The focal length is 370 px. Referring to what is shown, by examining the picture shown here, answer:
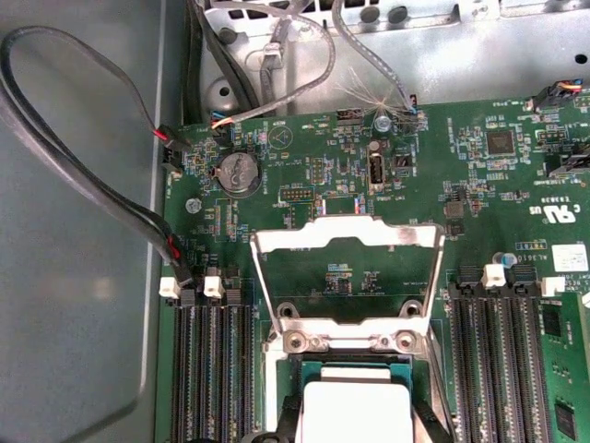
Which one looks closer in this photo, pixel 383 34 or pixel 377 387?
pixel 377 387

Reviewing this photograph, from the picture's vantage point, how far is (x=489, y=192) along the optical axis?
163mm

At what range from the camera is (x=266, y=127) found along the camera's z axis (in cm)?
18.5

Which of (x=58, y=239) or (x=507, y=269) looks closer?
(x=58, y=239)

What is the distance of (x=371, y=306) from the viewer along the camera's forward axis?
16.2cm

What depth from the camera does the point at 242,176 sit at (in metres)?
0.175

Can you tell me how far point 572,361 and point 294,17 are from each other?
0.582ft

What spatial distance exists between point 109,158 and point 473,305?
16.4cm

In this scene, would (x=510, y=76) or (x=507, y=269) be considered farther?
(x=510, y=76)

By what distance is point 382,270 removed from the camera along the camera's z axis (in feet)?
0.539

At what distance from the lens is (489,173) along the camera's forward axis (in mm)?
165

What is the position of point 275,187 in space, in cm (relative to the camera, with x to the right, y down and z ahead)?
(-1.0, -1.9, 17.8)

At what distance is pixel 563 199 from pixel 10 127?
7.99 inches

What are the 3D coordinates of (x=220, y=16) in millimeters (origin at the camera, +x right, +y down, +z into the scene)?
(-41, -115, 199)

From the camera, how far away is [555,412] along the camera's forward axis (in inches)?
5.37

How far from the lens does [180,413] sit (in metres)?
0.164
